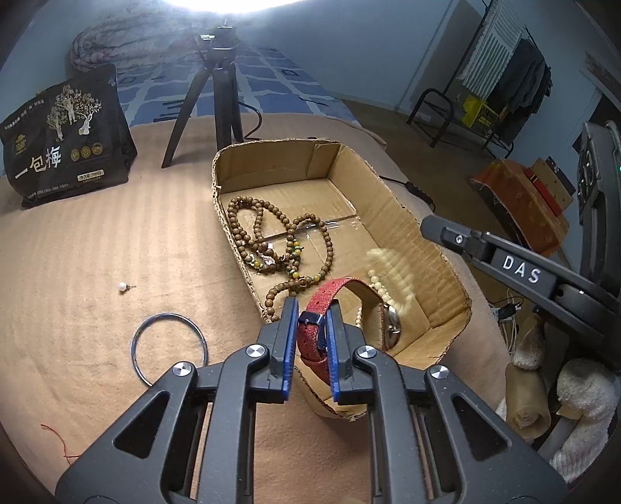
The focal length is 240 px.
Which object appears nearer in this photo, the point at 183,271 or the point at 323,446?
the point at 323,446

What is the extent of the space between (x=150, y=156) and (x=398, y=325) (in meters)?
0.392

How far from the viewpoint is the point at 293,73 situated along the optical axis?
2.372ft

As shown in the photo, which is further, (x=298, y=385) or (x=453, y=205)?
(x=453, y=205)

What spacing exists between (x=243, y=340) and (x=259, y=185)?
0.184 meters

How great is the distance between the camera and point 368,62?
1345 millimetres

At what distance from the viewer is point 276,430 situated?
146mm

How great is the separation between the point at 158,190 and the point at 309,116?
13.51 inches

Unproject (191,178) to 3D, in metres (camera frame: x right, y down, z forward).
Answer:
(-0.154, -0.085, 0.274)

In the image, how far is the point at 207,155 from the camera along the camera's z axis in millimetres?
309

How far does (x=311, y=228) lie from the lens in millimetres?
268

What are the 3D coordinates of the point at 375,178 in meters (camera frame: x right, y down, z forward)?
(0.075, -0.078, 0.266)

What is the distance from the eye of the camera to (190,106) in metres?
0.225

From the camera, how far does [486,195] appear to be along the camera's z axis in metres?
1.239

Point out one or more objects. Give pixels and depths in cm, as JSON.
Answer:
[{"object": "brown cardboard box", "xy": [411, 228], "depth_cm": 24.3}]

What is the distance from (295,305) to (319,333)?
18mm

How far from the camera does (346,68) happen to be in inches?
53.54
